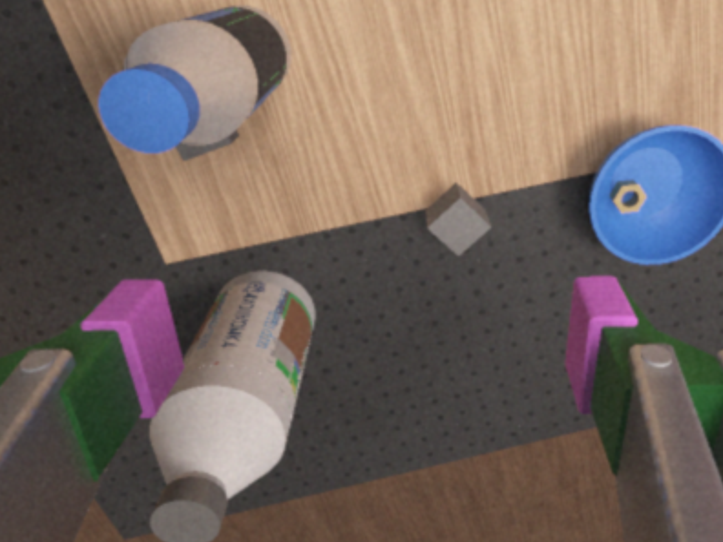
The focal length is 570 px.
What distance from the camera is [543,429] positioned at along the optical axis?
0.474 meters

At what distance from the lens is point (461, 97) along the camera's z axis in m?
0.344

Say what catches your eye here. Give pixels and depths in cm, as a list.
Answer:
- nut (632, 201): 35.9 cm
- bottle (196, 79): 22.5 cm
- cube (457, 219): 35.4 cm
- bowl (672, 190): 35.9 cm

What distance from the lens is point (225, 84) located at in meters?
0.237

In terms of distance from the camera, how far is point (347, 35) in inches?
13.04

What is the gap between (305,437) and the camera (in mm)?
488

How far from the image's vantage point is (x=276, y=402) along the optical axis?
325 mm

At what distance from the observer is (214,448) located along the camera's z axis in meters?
0.299

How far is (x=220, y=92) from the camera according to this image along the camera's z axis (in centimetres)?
23.4

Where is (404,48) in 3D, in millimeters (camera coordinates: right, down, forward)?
(26, -133, 332)
